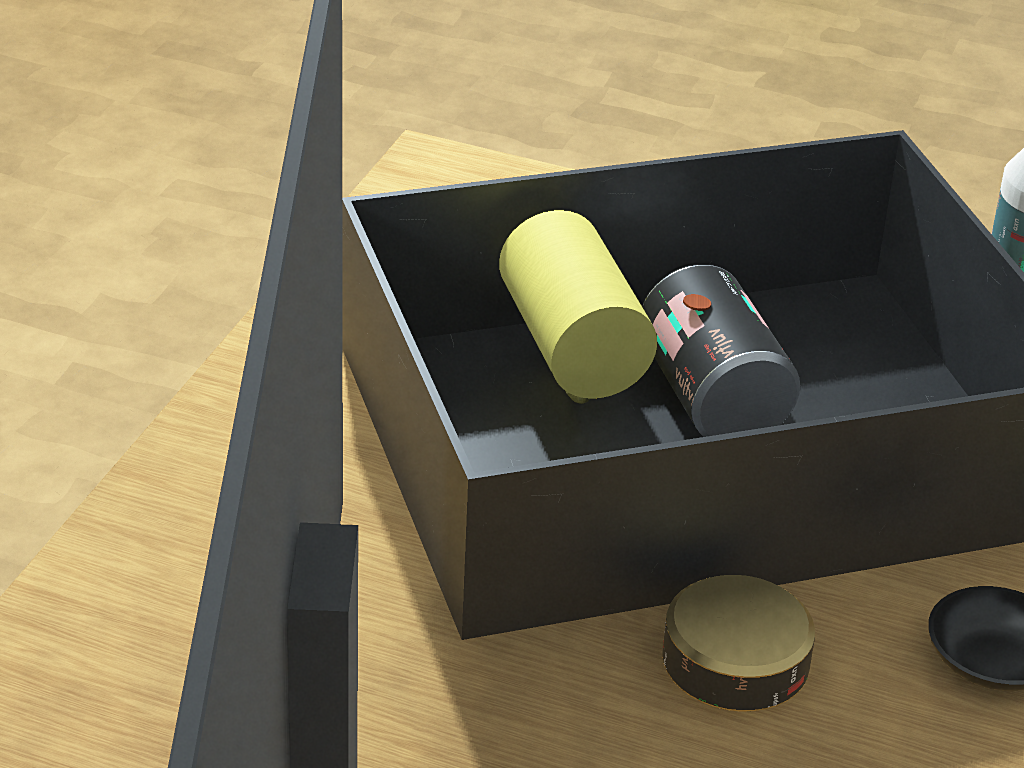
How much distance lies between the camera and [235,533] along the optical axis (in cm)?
74.3

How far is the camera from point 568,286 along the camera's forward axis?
144.6 centimetres

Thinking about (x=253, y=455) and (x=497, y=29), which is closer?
(x=253, y=455)

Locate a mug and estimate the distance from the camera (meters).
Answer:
(577, 305), 1.430 meters

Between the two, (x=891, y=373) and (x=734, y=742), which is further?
(x=891, y=373)

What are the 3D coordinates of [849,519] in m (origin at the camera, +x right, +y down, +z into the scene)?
(0.201, 0.081, 1.371)

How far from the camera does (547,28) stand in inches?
136.07

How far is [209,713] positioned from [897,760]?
2.188ft

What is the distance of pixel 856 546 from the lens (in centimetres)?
138.6

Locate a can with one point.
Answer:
[738, 643]

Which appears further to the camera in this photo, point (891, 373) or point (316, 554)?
point (891, 373)

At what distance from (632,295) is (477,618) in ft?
0.81

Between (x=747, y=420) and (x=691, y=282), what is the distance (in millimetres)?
102

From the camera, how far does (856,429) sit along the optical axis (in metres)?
1.33

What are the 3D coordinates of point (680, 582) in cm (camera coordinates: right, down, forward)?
(10.0, 11.8, 136.0)

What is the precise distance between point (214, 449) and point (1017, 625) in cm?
51.2

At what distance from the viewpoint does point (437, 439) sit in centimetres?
132.3

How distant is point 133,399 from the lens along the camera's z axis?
105.15 inches

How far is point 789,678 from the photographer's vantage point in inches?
50.73
